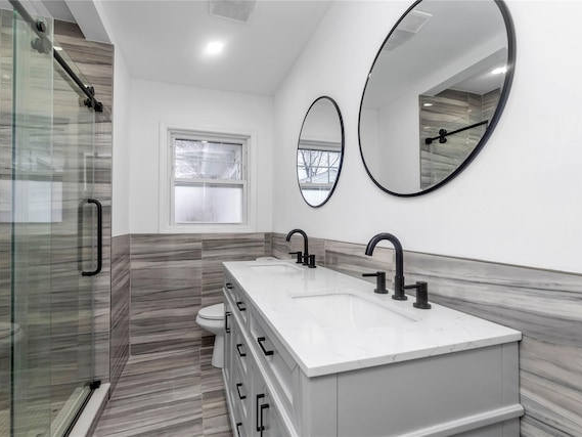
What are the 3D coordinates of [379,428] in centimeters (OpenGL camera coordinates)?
(19, -46, -64)

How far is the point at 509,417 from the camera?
757 mm

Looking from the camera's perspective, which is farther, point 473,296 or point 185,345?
point 185,345

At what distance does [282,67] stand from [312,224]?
144cm

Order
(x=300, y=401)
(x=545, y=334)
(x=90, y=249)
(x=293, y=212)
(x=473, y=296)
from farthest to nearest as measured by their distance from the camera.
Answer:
(x=293, y=212) → (x=90, y=249) → (x=473, y=296) → (x=545, y=334) → (x=300, y=401)

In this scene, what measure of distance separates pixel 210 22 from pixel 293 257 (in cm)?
180

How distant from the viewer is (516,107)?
0.84 m

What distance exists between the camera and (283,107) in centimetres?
270

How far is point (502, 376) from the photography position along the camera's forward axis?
2.51 ft

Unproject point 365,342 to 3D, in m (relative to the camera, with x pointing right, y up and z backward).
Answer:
(0.18, -0.30, -0.70)

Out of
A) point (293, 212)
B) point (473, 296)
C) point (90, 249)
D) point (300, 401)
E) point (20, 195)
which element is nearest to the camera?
point (300, 401)

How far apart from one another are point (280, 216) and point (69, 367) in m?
1.85

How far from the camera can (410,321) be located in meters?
0.90

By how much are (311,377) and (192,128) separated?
8.75 feet

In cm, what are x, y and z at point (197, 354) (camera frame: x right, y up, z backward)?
(-83, -121, -254)

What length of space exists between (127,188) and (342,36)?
2051 millimetres

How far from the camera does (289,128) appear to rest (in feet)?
8.35

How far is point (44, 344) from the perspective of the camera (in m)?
1.31

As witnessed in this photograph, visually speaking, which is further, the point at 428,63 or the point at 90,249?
the point at 90,249

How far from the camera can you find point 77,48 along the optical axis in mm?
1916

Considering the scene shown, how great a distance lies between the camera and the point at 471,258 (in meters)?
0.95

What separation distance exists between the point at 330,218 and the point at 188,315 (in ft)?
5.74

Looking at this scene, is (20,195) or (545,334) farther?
(20,195)
